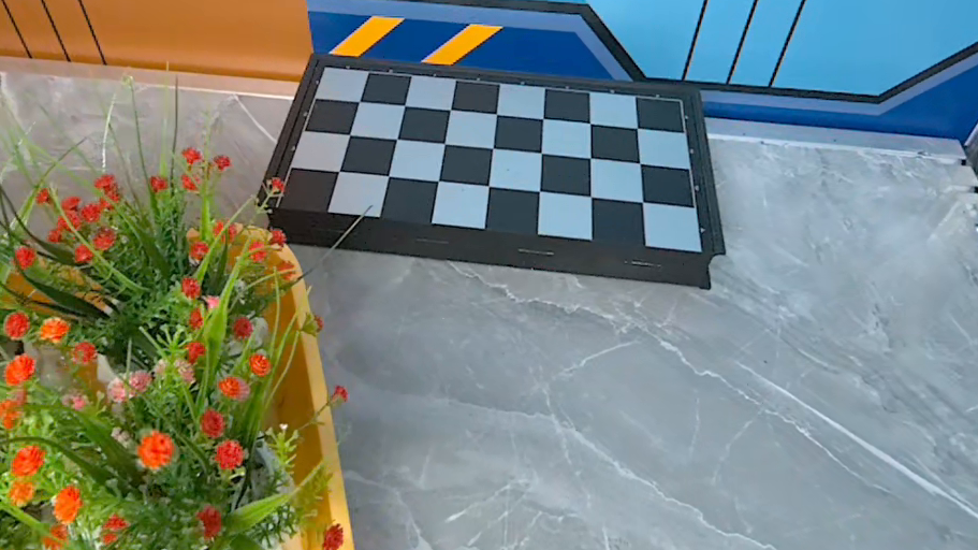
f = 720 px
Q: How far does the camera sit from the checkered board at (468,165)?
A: 52.0cm
